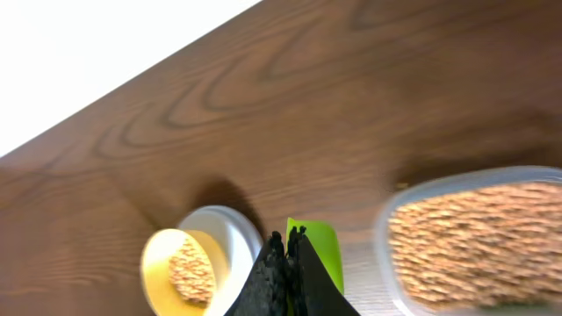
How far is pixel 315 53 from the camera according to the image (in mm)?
359

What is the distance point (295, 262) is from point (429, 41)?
31.3 centimetres

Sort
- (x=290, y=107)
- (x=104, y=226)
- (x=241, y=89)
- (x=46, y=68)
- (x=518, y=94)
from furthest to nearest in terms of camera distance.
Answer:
(x=104, y=226) > (x=46, y=68) > (x=241, y=89) > (x=290, y=107) > (x=518, y=94)

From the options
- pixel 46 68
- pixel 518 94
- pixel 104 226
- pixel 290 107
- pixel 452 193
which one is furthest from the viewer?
pixel 104 226

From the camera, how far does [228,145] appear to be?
41.5 centimetres

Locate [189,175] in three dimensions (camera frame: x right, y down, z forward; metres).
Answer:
(-0.140, 0.031, 0.447)

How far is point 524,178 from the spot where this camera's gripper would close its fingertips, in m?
0.22

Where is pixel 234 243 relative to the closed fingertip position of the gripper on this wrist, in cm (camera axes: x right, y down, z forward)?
(-5.5, 7.5, 26.4)

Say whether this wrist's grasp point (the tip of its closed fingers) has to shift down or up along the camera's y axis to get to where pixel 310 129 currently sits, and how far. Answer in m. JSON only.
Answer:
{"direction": "up", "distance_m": 0.069}

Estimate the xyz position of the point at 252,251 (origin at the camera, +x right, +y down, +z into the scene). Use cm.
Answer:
(-3.2, 11.9, 35.7)

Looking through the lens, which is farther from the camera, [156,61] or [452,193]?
[156,61]

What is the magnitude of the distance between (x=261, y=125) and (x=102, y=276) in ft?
1.45

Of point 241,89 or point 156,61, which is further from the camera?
point 156,61

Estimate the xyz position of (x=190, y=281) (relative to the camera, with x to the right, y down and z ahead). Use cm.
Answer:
(-11.6, 16.4, 37.2)

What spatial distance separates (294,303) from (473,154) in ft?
0.96

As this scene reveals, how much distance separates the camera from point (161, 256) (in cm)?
38.2

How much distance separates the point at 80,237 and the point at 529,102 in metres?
0.74

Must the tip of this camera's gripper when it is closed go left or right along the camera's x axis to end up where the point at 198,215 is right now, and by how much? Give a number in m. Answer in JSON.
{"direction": "left", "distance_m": 0.109}

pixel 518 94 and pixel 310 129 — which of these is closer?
pixel 518 94

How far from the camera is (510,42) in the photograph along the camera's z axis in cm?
27.0

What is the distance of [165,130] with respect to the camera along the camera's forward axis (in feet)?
1.55

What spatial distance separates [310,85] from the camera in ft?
1.18

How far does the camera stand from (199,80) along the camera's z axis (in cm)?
44.3

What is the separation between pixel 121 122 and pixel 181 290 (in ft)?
1.07

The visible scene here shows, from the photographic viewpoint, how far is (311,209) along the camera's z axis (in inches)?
14.00

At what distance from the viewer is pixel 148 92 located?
1.623 ft

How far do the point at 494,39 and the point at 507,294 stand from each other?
23.3 cm
